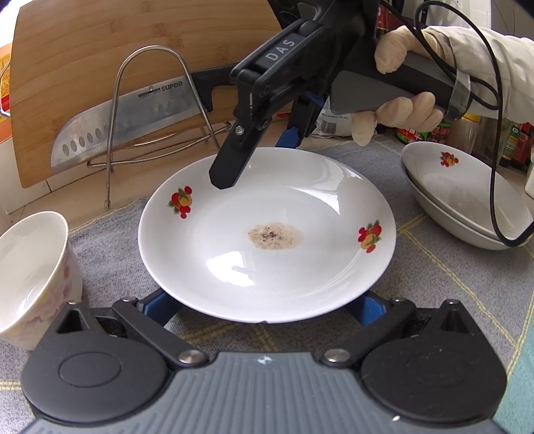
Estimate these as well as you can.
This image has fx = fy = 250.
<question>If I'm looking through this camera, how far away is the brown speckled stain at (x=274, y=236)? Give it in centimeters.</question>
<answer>18.0 centimeters.</answer>
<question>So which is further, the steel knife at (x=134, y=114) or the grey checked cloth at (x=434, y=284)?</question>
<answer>The steel knife.</answer>
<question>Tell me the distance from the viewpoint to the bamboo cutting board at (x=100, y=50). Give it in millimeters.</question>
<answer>167 millimeters.</answer>
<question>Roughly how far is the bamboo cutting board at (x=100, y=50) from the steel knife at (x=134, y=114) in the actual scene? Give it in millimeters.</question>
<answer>91 millimeters.</answer>
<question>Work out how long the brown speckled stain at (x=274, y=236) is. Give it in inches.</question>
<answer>1.5 inches.</answer>
